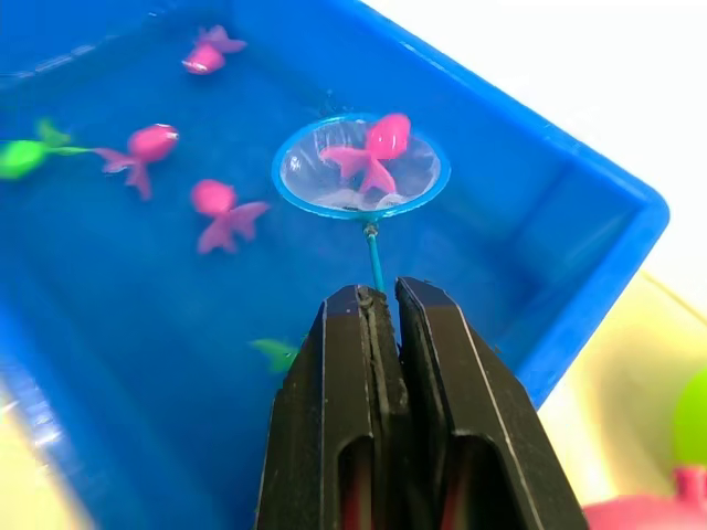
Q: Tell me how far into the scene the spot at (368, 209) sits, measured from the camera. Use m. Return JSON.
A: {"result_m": 0.166}
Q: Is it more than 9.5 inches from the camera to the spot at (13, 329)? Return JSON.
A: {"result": false}
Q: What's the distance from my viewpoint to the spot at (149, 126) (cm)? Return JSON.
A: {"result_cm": 22.5}
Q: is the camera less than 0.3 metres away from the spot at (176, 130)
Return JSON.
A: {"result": true}
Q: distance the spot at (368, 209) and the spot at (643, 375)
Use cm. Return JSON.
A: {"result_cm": 14.5}
